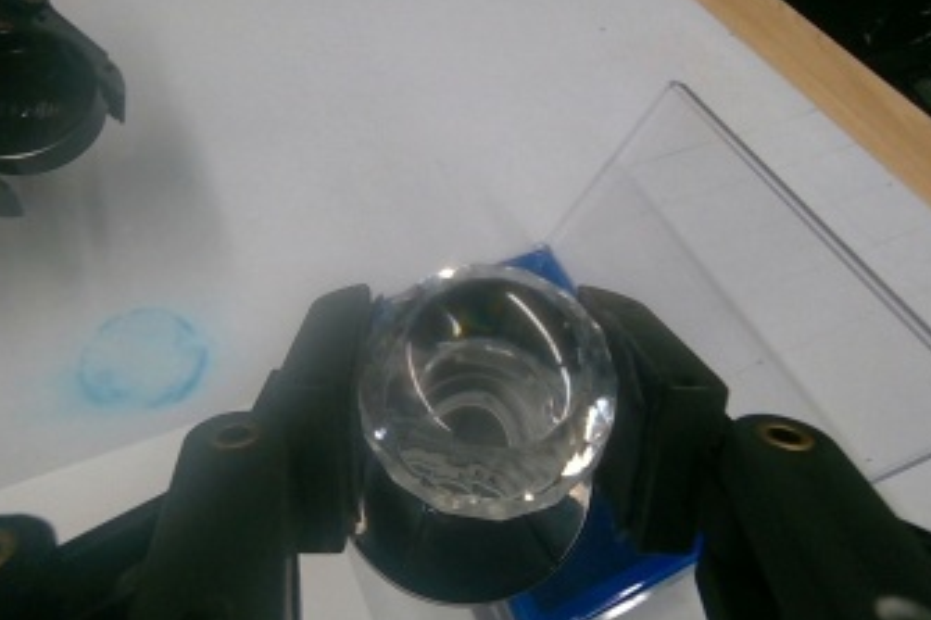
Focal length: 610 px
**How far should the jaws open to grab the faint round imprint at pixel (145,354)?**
1.9 in

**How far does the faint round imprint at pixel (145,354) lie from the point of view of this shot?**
9.4 in

